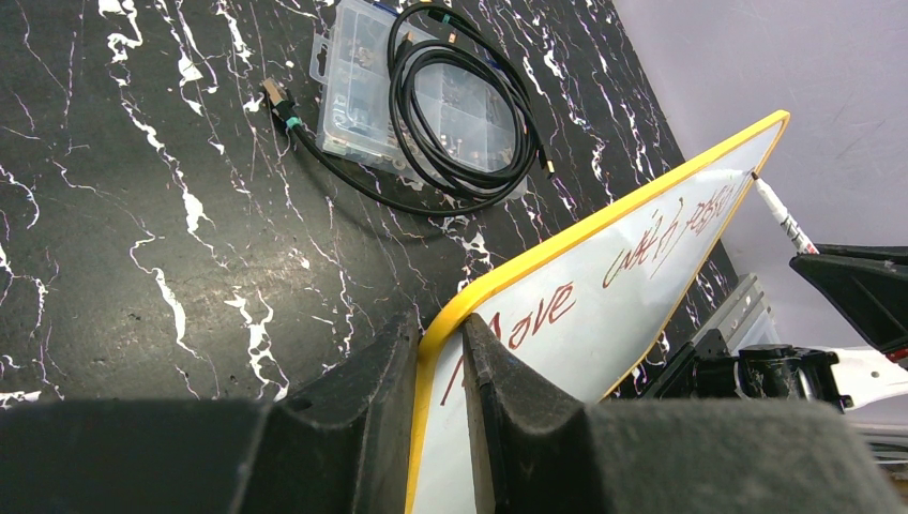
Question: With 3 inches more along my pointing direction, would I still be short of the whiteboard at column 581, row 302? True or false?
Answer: false

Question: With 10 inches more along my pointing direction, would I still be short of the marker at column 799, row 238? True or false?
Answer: false

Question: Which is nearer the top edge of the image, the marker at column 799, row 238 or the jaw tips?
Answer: the marker at column 799, row 238

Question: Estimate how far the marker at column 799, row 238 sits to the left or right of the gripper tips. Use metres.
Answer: 0.270 metres to the right

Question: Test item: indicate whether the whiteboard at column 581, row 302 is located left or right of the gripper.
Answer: right

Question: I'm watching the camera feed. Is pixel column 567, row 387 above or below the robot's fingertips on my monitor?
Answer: below

